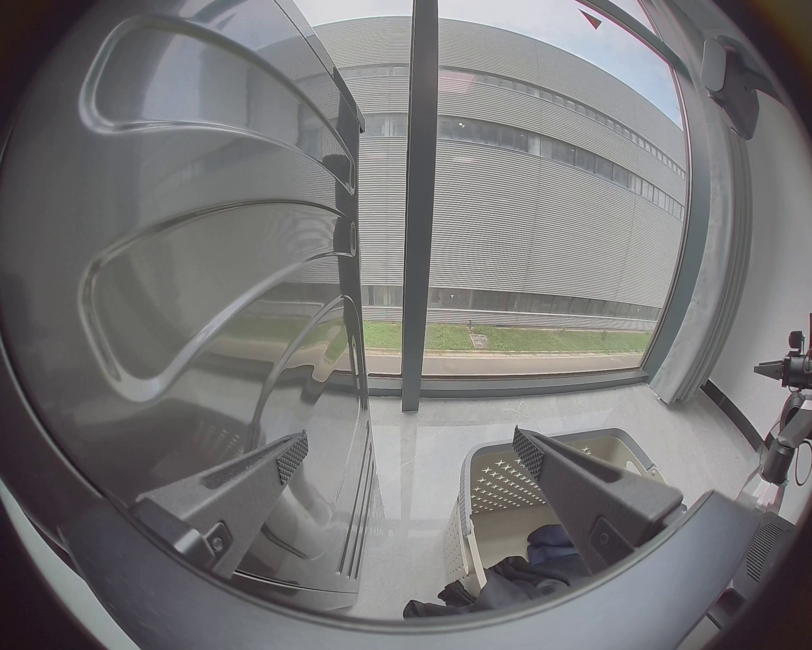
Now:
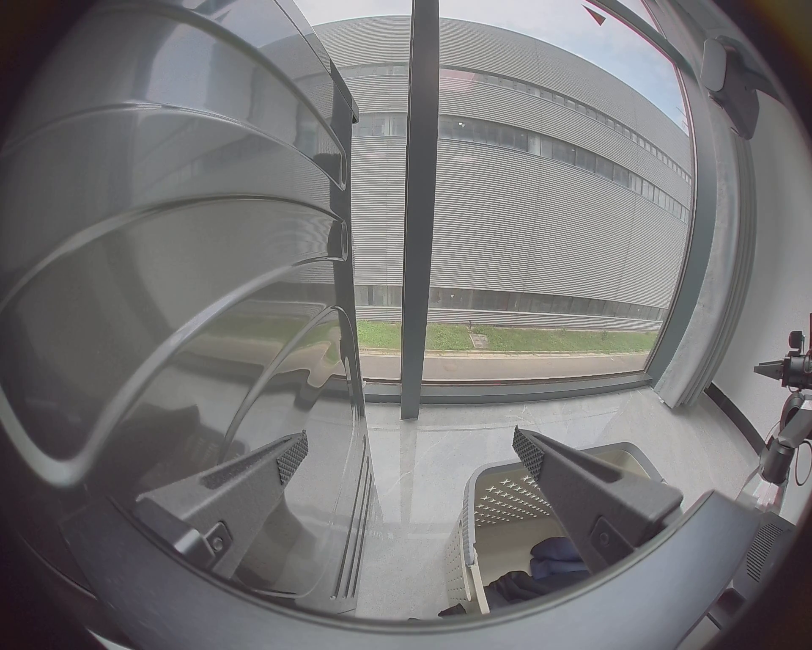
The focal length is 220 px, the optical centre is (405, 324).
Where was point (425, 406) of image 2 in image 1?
[425, 399]
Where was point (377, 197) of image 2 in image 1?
[377, 197]
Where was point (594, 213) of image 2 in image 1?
[589, 213]
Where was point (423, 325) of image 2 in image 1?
[422, 320]
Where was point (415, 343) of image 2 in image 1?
[414, 342]
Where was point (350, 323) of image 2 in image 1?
[358, 318]
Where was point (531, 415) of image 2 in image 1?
[527, 409]
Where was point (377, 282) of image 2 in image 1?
[377, 282]
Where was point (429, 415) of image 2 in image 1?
[429, 408]
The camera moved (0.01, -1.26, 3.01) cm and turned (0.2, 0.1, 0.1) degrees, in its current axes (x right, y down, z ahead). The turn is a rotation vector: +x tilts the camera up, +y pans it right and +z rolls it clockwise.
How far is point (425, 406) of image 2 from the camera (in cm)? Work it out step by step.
Same point in image 1: (425, 399)
Lens distortion: small
Without the rotation = (425, 399) rotated by (-0.2, -0.1, -0.1) degrees = (425, 400)
Parallax in y = 400 − 406 = -6 px, too small to triangulate
Depth by eye ≈ 85.2 cm
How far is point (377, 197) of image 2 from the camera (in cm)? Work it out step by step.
Same point in image 1: (377, 197)
Lens distortion: too large to triangulate
Depth by eye ≈ 58.9 cm
